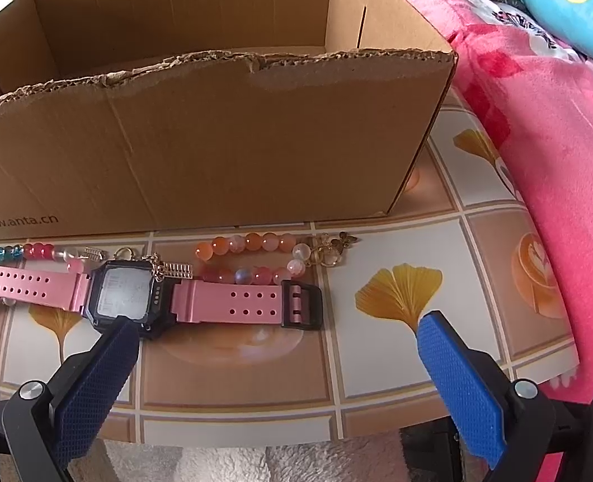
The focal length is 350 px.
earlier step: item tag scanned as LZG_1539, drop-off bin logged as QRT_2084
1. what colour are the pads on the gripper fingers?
the pads on the gripper fingers are blue.
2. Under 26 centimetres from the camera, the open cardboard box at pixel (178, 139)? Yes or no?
yes
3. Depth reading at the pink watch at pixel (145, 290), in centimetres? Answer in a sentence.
From the look of it, the pink watch at pixel (145, 290) is 15.9 centimetres from the camera.
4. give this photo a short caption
watch and beaded bracelets beside a cardboard box
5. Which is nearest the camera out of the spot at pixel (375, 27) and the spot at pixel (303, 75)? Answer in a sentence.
Of the spot at pixel (375, 27) and the spot at pixel (303, 75), the one in front from the camera's view is the spot at pixel (303, 75).
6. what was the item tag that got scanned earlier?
the item tag scanned was LZG_1539.
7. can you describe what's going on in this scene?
a gripper with two blue-padded fingers is reaching over a table covered with a tile-patterned cloth showing yellow leaves. a digital watch with a pink strap lies there with some beaded bracelets, in front of an open cardboard box. there's bright pink fabric off to the right.
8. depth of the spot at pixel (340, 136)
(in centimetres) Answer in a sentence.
Relative to the camera, the spot at pixel (340, 136) sits at a depth of 14.3 centimetres.
